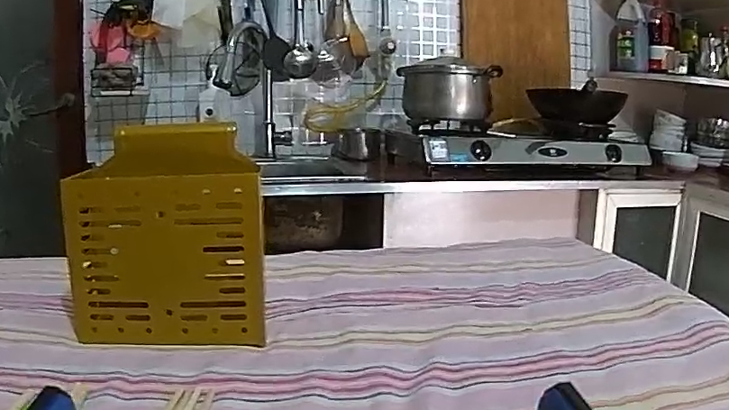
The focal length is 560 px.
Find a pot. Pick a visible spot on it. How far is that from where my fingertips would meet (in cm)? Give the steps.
Where the fingertips would meet: pixel (308, 378), depth ~ 12.9 cm
Pot: pixel (447, 94), depth ~ 134.2 cm
Forward = object depth - fingertip depth = 134.2 - 12.9 = 121.3 cm
Right of the fingertips ~ 36.1 cm
Down from the fingertips ~ -36.7 cm
Distance = sqrt(forward**2 + right**2 + down**2) = sqrt(121.3**2 + 36.1**2 + (-36.7)**2) = 131.8 cm
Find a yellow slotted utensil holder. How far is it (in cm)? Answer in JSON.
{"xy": [165, 256], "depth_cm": 39.7}
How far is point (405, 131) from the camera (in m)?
1.459
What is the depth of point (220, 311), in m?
0.406
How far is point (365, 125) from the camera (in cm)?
169.9
